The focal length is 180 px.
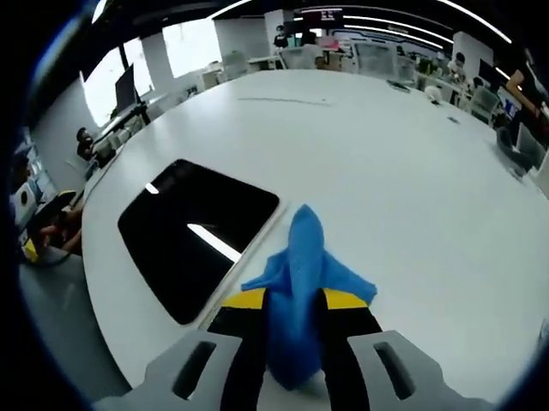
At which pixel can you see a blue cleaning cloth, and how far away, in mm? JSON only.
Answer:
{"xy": [300, 273], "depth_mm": 105}

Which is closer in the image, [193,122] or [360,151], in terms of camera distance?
[360,151]

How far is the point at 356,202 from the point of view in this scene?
0.176m

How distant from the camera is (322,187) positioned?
194mm

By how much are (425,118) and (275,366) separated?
552 mm

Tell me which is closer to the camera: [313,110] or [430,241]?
[430,241]

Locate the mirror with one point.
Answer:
(193, 231)

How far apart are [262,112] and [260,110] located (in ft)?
0.049

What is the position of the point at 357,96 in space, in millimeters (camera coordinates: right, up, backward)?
(201, 318, -407)

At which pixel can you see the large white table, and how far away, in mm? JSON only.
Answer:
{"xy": [413, 171], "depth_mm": 197}

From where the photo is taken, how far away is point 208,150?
27.9cm

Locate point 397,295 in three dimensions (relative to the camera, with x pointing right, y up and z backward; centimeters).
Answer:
(9.0, -6.9, -11.3)

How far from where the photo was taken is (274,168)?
0.223 m

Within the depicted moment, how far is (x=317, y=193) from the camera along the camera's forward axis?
18.8 centimetres

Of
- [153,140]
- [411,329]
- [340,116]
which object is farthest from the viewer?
[153,140]

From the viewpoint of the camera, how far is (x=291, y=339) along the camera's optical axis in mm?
86

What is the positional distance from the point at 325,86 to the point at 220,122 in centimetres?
38.1

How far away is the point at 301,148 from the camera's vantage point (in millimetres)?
245

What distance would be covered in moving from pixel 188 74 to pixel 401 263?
564.5cm

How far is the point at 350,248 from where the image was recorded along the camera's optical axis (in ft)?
0.478
